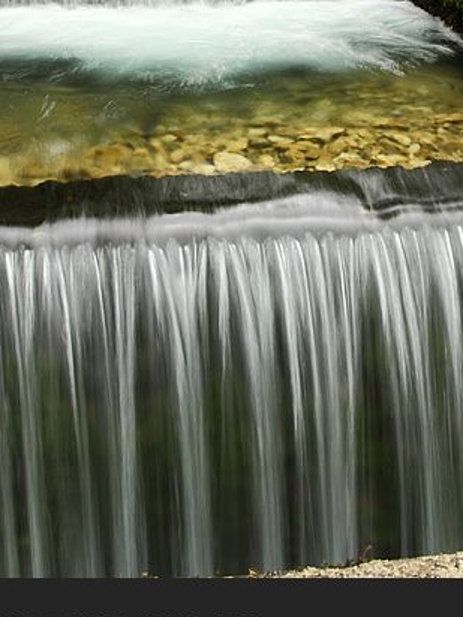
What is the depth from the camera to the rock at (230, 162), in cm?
573.4
